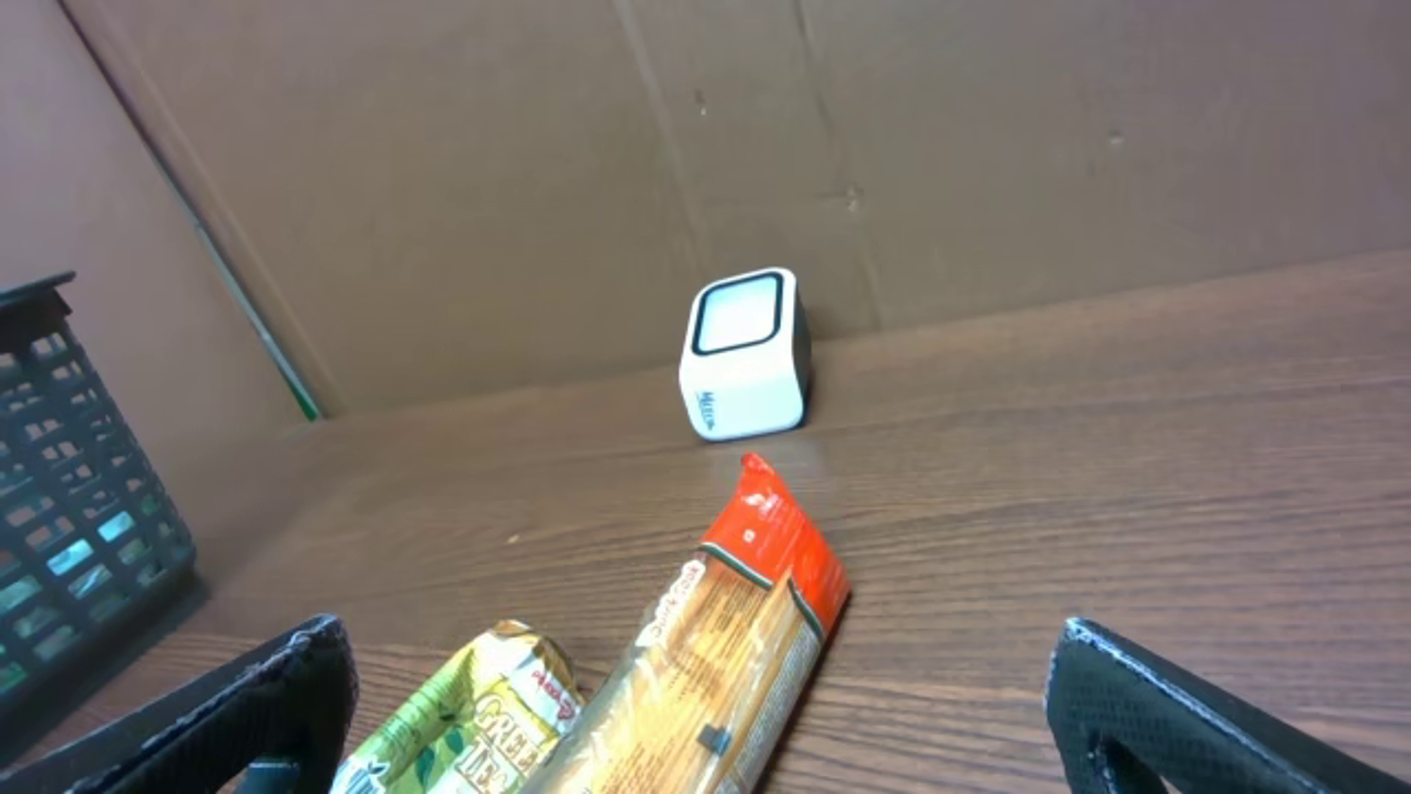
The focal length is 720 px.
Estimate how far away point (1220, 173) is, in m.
0.485
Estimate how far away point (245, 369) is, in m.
1.050
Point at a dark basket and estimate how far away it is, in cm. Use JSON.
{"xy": [95, 539], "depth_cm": 52.4}
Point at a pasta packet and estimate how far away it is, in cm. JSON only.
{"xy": [684, 720], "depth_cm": 26.9}
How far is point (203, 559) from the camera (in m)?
0.695
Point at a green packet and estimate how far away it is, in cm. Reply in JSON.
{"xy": [477, 726], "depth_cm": 31.3}
